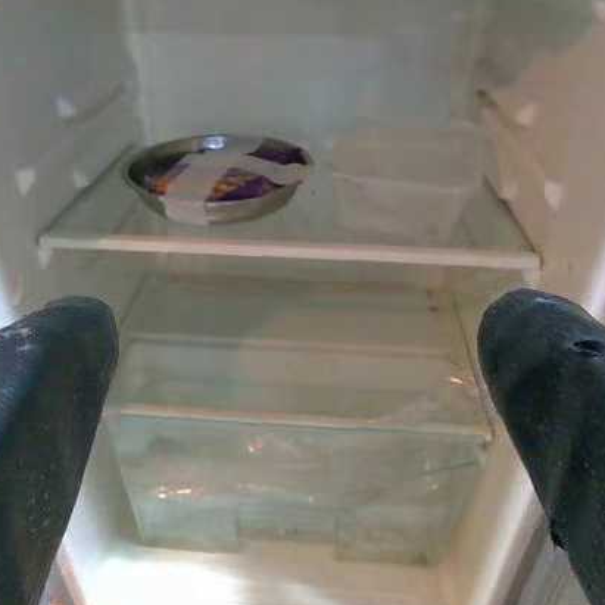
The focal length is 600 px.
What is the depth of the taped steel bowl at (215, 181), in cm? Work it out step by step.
Real size ≈ 14.3 cm
Opposite edges: (127, 181), (302, 181)
Size in pixels = 302 - 127 = 175 px
Distance from the camera = focal length × real size / size in pixels = 600 × 14.3 / 175 = 49.0 cm
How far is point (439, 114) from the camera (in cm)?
62.5
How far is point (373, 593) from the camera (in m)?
0.639
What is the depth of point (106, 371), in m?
0.100
